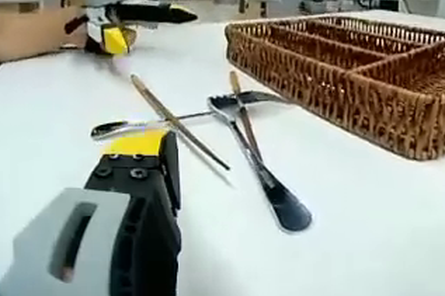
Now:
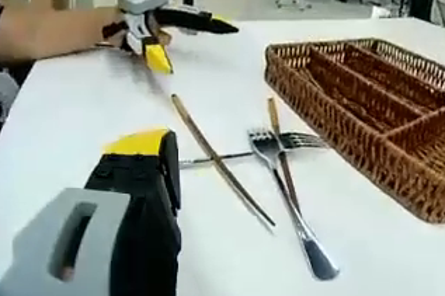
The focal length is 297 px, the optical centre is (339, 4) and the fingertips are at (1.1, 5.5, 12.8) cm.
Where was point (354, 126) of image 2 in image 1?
[316, 69]
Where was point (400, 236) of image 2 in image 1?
[381, 177]
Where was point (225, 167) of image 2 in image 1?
[181, 126]
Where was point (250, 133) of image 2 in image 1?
[209, 97]
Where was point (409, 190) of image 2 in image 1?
[385, 125]
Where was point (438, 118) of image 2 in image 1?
[409, 61]
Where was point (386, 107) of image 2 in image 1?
[352, 61]
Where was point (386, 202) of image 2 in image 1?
[362, 147]
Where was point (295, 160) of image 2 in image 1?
[257, 116]
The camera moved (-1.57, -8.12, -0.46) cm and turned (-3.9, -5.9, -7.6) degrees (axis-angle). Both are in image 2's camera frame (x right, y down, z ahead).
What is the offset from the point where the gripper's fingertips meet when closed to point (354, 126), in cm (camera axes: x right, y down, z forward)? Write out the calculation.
Same point in image 1: (316, 69)
Lens distortion: too large to triangulate
Depth by eye ~ 27.9 cm
Right of the camera ~ 1.4 cm
Down from the camera ~ 12.3 cm
From the fingertips = (right, down, depth) - fingertips = (1.4, 12.3, 27.9) - (1.1, 5.5, 12.8) = (0.3, 6.8, 15.1) cm
Between the fingers? no
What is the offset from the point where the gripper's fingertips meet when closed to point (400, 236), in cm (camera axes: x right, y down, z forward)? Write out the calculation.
Same point in image 1: (381, 177)
Lens distortion: too large to triangulate
Depth by eye ~ 18.7 cm
Right of the camera ~ 5.0 cm
Down from the camera ~ 19.3 cm
From the fingertips = (right, down, depth) - fingertips = (5.0, 19.3, 18.7) - (1.1, 5.5, 12.8) = (3.9, 13.8, 5.9) cm
Between the fingers? no
